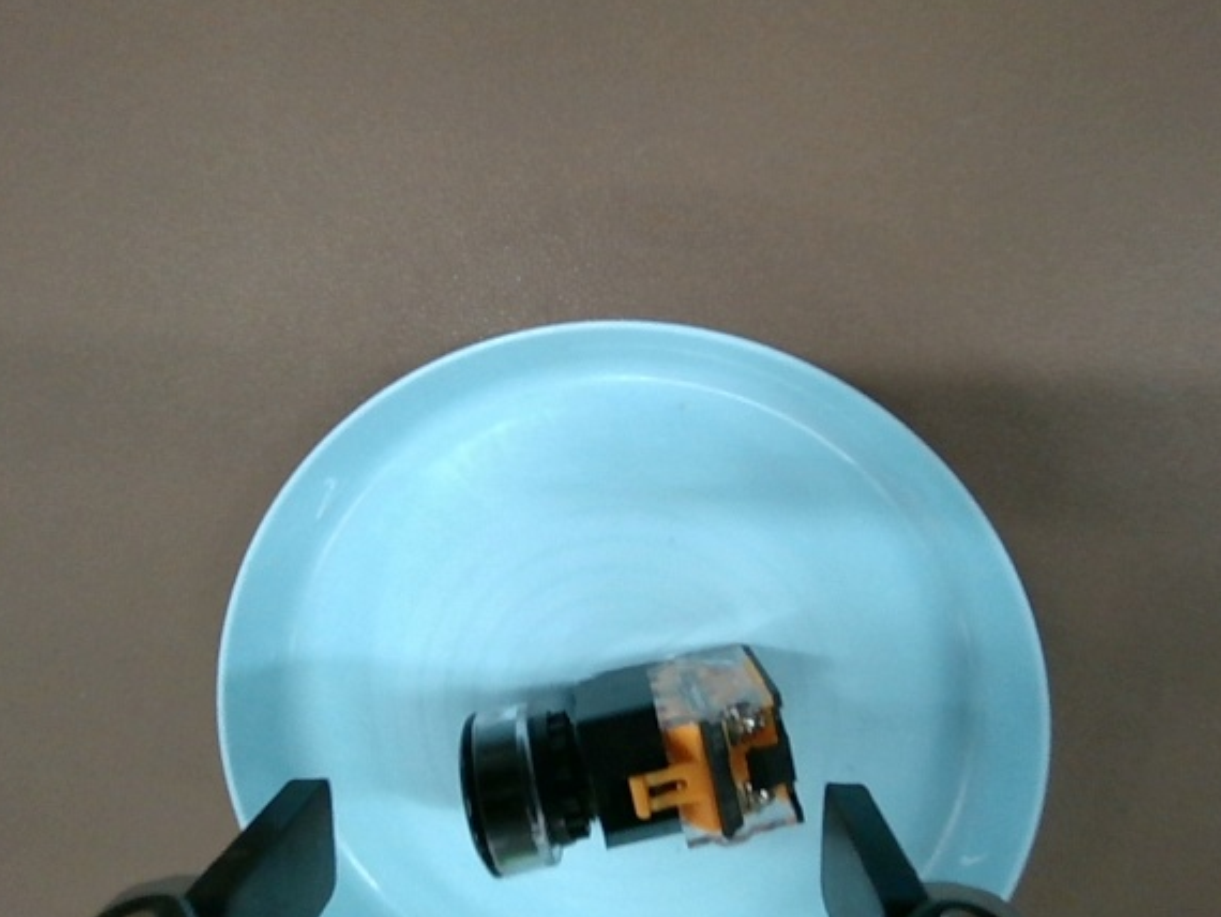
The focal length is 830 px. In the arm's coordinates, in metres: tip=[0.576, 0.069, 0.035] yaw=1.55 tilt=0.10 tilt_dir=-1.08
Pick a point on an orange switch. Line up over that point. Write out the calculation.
Orange switch: at (628, 759)
Spot straight below the gripper: (583, 810)
Offset right in the image: about 0.010 m
Offset up in the image: about 0.011 m
Image right, in the arm's axes = (cos(yaw), sin(yaw)) = (cos(1.55), sin(1.55)) = (0.021, 1.000)
Image up, in the arm's axes = (-sin(yaw), cos(yaw)) = (-1.000, 0.021)
Move = offset right * image right + offset up * image up = 0.010 * (0.021, 1.000) + 0.011 * (-1.000, 0.021) = (-0.011, 0.010) m
New position = tip + move = (0.576, 0.069) + (-0.011, 0.010) = (0.565, 0.079) m
Distance to move = sqrt((-0.011)^2 + 0.010^2) = 0.015 m
Lined up before moving (within 0.02 m)? 0.015 < 0.02, so yes
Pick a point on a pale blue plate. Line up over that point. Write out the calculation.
Pale blue plate: at (579, 440)
Spot straight below the gripper: (583, 810)
Offset right in the image: about -0.003 m
Offset up in the image: about 0.075 m
Image right, in the arm's axes = (cos(yaw), sin(yaw)) = (cos(1.55), sin(1.55)) = (0.021, 1.000)
Image up, in the arm's axes = (-sin(yaw), cos(yaw)) = (-1.000, 0.021)
Move = offset right * image right + offset up * image up = -0.003 * (0.021, 1.000) + 0.075 * (-1.000, 0.021) = (-0.075, -0.001) m
New position = tip + move = (0.576, 0.069) + (-0.075, -0.001) = (0.501, 0.068) m
Distance to move = sqrt((-0.075)^2 + (-0.001)^2) = 0.075 m
Lined up before moving (within 0.02 m)? 0.075 >= 0.02, so no
